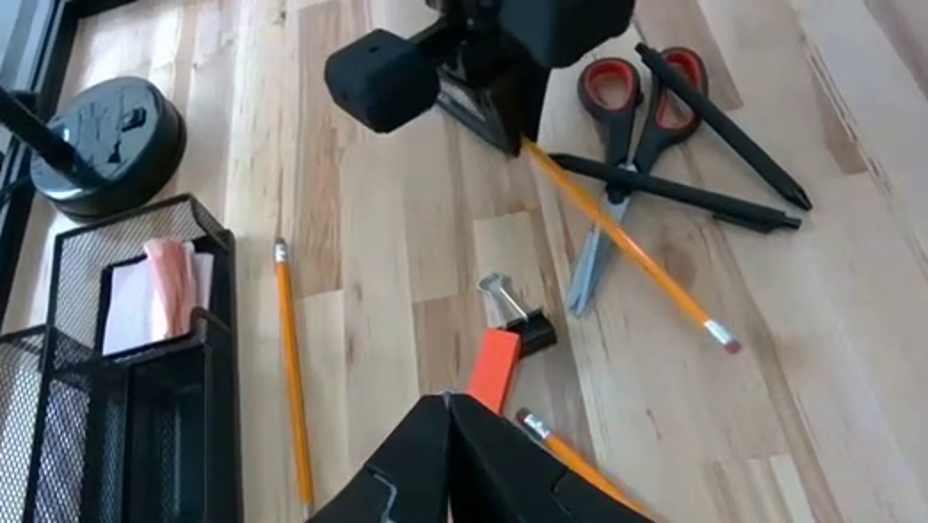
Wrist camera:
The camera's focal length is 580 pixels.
Q1. Dragging the scissors at pixel <671, 118> to the left in the image: away from the centre or toward the centre? Answer in JSON.
A1. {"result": "toward the centre"}

Q2. To drop the scissors at pixel <671, 118> out of the shot soonest, which way should the camera pan, right or left? Answer in JSON.
A2. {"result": "left"}

